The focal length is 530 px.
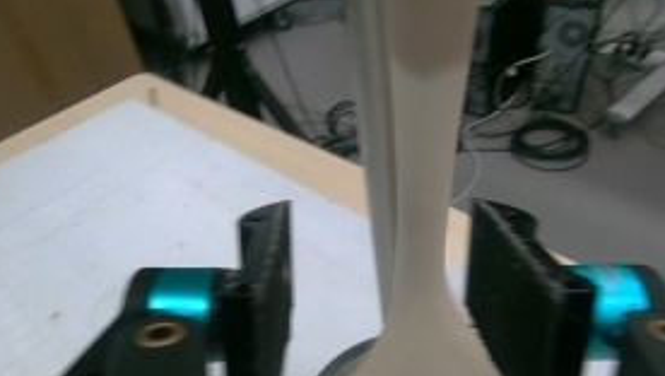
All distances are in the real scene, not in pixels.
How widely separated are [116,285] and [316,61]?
187.8 centimetres

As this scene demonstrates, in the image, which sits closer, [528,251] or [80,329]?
[528,251]

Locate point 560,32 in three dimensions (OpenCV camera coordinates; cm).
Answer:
(66.0, -44.8, 155.4)

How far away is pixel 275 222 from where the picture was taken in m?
0.102

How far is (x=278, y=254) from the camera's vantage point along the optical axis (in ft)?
0.305

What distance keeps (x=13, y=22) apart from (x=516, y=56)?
1647 millimetres

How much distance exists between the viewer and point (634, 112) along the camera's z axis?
5.048 ft

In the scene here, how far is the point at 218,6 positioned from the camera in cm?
146.2

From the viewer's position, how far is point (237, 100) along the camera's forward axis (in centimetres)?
162.1

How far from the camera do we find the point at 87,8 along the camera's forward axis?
1884 mm

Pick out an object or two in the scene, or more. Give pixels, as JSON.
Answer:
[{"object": "spatula", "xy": [415, 237]}]

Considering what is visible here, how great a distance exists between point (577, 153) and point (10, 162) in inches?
54.94

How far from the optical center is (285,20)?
8.424 feet

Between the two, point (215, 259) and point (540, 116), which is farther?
point (540, 116)

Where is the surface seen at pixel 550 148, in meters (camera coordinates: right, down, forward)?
(0.637, -0.114, 1.547)

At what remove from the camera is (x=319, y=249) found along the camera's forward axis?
45.4 centimetres

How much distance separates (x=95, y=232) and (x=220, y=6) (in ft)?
3.582

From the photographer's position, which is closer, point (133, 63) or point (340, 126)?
point (340, 126)
